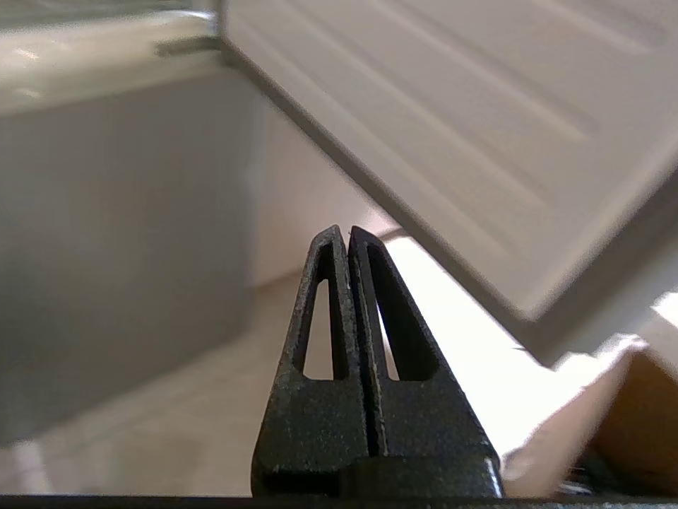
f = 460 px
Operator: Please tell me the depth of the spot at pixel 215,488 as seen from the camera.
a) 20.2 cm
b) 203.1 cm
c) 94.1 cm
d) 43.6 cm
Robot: c) 94.1 cm
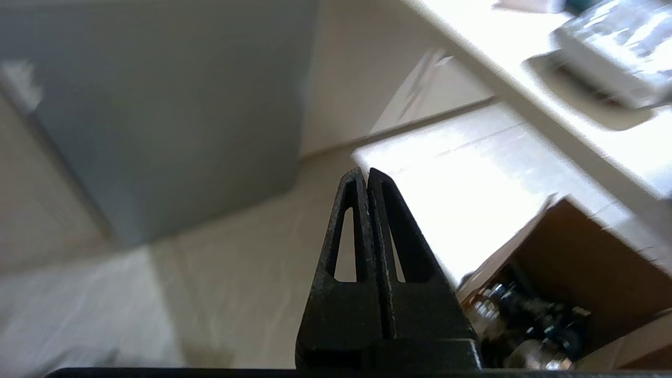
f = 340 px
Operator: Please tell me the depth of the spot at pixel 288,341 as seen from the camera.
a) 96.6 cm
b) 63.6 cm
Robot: a) 96.6 cm
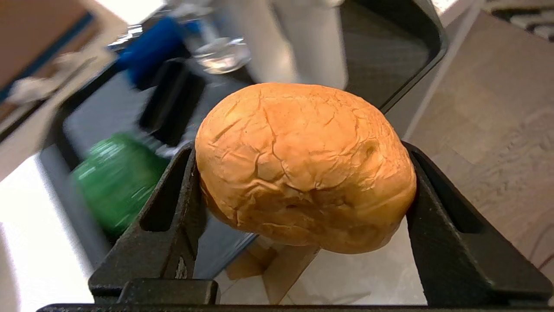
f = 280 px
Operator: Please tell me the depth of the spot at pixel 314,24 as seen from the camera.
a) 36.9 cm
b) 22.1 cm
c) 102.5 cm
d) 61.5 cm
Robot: b) 22.1 cm
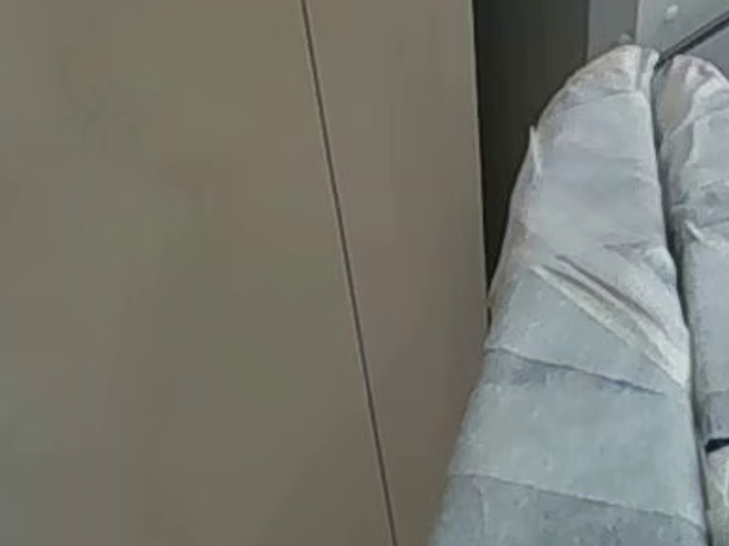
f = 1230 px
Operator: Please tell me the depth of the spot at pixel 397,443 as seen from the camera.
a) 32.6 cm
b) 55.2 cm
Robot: b) 55.2 cm
